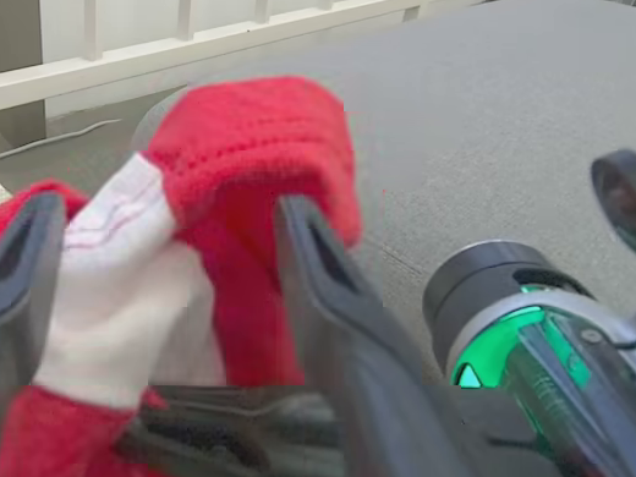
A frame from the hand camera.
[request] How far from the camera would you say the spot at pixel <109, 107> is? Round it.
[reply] 113 cm.
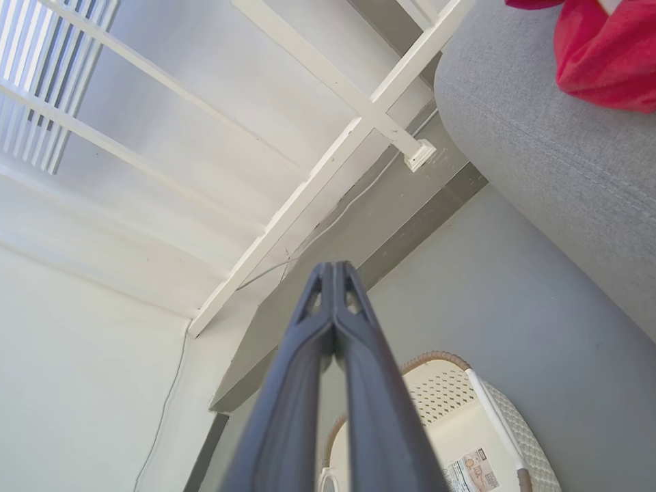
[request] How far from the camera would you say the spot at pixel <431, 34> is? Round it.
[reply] 64 cm.
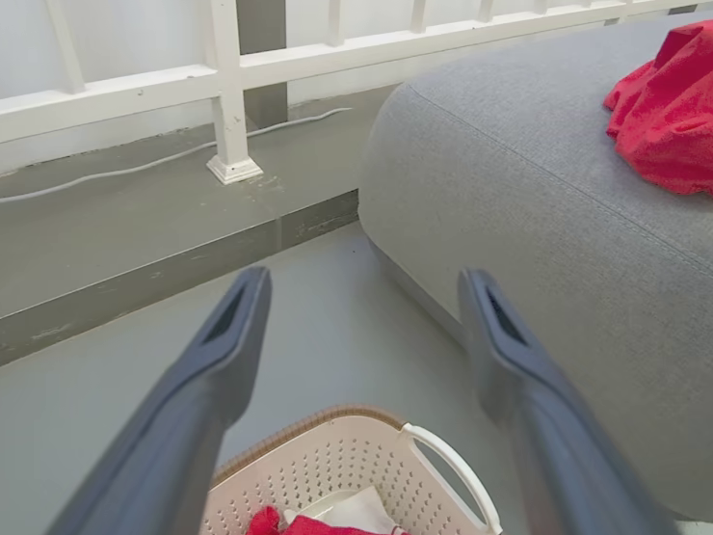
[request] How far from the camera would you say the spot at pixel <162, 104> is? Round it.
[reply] 64 cm.
